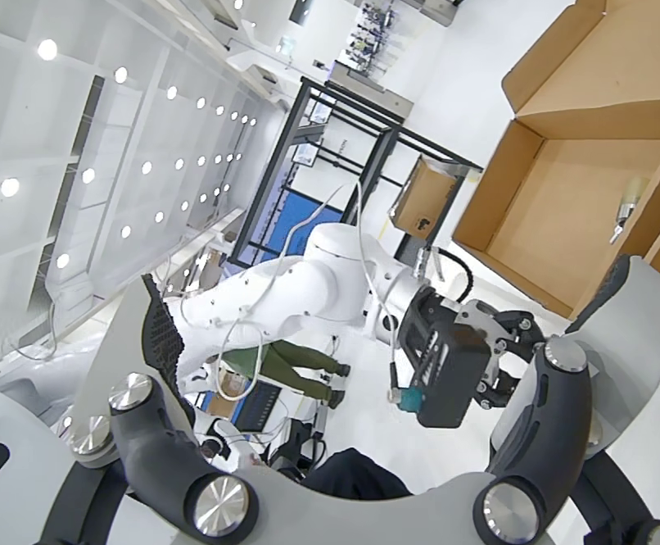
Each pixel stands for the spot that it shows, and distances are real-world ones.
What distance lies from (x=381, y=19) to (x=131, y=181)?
3784mm

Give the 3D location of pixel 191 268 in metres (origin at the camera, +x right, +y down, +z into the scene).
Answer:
(-1.973, -0.069, 5.771)

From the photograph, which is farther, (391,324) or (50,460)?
(50,460)

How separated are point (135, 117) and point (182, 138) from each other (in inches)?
36.97

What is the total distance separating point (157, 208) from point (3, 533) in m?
6.05

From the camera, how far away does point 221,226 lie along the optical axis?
588.2cm

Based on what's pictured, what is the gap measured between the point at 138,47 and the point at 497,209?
5.18m

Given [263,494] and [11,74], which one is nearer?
[263,494]

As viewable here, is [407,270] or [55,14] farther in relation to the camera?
[55,14]

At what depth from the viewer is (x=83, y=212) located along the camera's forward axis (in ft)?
15.52

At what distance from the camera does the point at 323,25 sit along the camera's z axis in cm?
510.5

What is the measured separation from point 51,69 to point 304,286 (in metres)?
4.53

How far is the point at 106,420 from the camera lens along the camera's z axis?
87mm

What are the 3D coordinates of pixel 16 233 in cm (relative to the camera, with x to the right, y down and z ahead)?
(-305.7, -39.0, 409.0)

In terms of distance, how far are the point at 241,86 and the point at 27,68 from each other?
2.92 metres

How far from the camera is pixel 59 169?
4.23 meters

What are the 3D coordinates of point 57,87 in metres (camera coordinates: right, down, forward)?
(-2.593, -1.750, 3.805)

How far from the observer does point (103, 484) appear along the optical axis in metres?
0.08

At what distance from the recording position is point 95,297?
535.9 cm

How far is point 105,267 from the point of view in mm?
5376

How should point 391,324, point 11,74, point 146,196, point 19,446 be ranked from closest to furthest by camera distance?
point 391,324
point 19,446
point 11,74
point 146,196

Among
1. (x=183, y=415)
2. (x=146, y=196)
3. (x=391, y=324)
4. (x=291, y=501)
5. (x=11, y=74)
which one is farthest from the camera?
(x=146, y=196)

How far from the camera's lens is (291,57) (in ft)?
17.47
